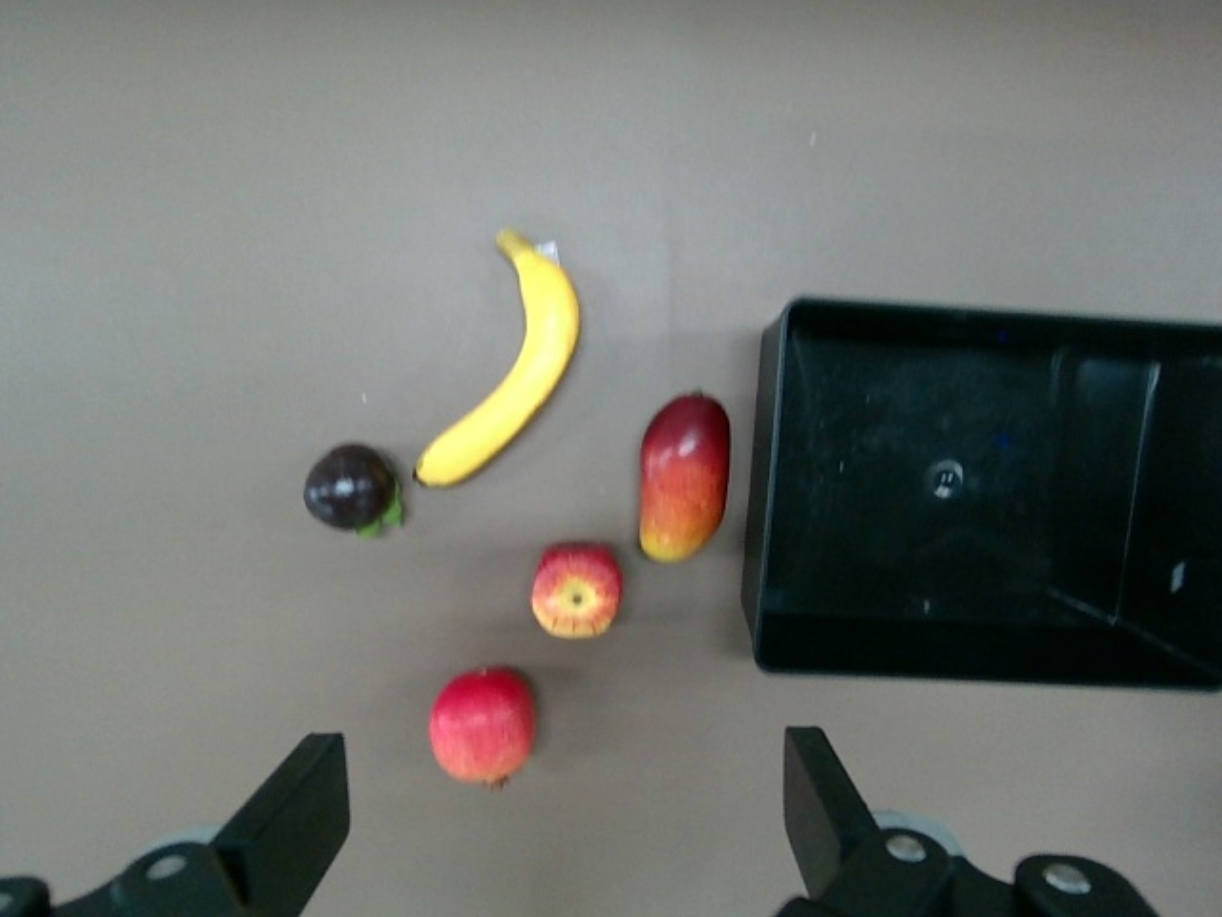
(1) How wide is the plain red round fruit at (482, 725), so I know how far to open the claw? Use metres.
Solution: about 0.074 m
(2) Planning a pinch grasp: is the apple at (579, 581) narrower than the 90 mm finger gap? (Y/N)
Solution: Y
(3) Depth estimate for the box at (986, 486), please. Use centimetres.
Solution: about 56.2 cm
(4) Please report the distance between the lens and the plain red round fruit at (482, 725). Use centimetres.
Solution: about 51.3 cm
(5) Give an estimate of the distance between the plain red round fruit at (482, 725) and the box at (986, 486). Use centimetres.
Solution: about 41.3 cm
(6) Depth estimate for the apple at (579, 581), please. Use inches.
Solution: about 19.9 in
